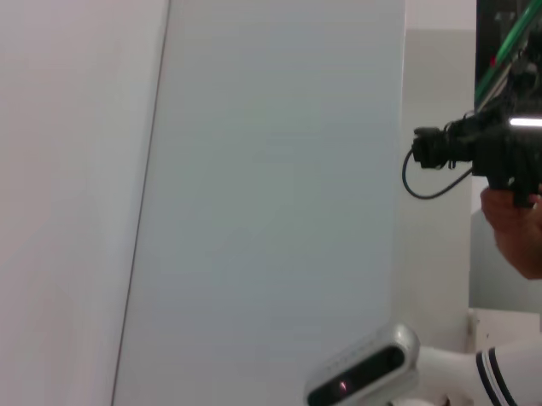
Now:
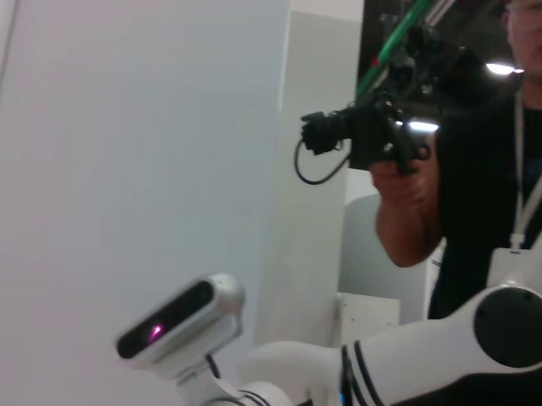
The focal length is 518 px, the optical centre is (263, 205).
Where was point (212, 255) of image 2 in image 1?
[341, 276]
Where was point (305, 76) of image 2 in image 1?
[419, 88]
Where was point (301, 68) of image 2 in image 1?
[414, 81]
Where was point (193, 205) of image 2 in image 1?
[320, 229]
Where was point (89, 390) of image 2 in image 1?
out of view
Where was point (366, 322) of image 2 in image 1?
[504, 340]
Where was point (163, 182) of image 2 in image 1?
[292, 209]
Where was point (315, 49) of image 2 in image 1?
[427, 61]
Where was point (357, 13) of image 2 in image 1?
[470, 19]
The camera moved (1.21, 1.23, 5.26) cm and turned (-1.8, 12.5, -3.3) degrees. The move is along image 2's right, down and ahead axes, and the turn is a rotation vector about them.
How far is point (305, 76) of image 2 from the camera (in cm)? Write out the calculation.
Same point in image 1: (419, 88)
Lens distortion: small
Corrected for the turn = (419, 88) rotated by (1.8, -12.5, 3.3) degrees = (309, 82)
Shift in y = 82 - 76 = 6 px, too small to triangulate
Estimated depth ≈ 198.7 cm
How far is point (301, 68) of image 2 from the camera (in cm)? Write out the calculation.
Same point in image 1: (414, 81)
Lens distortion: small
Corrected for the turn = (414, 81) rotated by (1.8, -12.5, 3.3) degrees = (305, 74)
Shift in y = 74 - 68 = 6 px, too small to triangulate
Estimated depth ≈ 199.0 cm
